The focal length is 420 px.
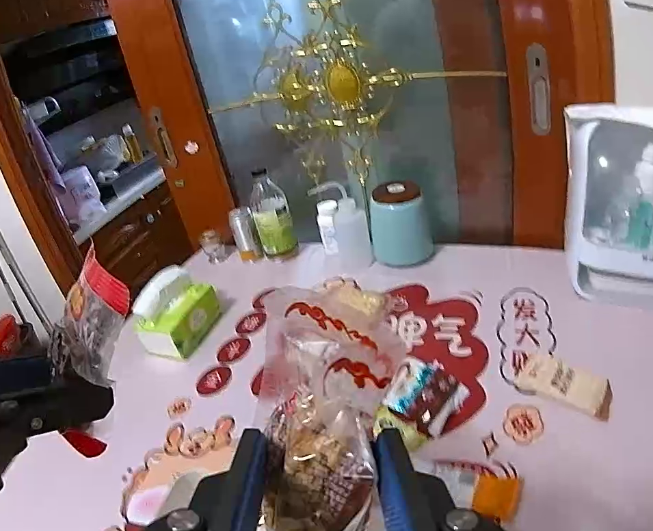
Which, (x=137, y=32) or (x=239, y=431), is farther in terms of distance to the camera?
(x=137, y=32)

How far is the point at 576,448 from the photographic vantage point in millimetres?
375

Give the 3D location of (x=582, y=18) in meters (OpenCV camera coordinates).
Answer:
(0.405, -0.420, 0.495)

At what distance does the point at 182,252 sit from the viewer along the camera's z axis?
198.4 centimetres

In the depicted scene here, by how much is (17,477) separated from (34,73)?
1864mm

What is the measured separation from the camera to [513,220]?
2.482 ft

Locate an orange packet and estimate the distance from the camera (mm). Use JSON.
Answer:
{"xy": [497, 493], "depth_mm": 343}

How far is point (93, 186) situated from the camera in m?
1.536

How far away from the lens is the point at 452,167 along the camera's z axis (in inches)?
30.37

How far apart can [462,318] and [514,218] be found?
0.923ft

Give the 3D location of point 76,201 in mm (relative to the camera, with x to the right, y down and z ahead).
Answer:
(-982, -288, 1434)

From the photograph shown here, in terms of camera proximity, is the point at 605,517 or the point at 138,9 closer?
the point at 605,517

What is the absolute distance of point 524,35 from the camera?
565mm

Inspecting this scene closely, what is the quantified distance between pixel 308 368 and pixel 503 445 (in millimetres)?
382

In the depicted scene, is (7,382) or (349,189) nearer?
(7,382)

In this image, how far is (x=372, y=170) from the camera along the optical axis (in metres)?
0.818

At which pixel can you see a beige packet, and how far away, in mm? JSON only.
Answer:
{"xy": [565, 384], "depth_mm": 442}

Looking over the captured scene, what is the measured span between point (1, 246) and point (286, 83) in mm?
1358

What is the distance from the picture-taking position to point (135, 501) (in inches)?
16.71
